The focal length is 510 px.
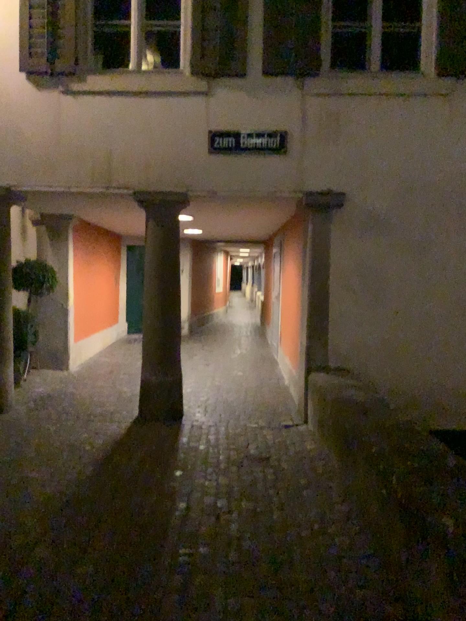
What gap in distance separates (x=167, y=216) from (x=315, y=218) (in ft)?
4.68

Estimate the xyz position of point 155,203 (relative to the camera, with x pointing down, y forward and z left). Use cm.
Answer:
(-96, 494, 74)

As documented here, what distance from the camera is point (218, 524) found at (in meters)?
3.13

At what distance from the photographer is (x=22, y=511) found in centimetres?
315

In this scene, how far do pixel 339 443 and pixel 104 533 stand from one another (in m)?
1.62

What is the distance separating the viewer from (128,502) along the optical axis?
3365 mm

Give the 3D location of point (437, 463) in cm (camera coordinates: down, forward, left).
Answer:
(80, 256, -102)

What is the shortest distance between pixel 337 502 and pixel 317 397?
1337 millimetres

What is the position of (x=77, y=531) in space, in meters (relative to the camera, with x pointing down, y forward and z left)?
(1.33, 2.99, 0.90)

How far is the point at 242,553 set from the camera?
282 cm

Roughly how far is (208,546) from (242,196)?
3207mm

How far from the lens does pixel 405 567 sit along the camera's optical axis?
244 cm

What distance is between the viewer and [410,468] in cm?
261

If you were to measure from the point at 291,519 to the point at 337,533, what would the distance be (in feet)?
1.01

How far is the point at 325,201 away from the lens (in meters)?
4.91

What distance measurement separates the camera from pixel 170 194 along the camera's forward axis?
493cm

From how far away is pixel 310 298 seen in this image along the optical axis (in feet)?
16.3
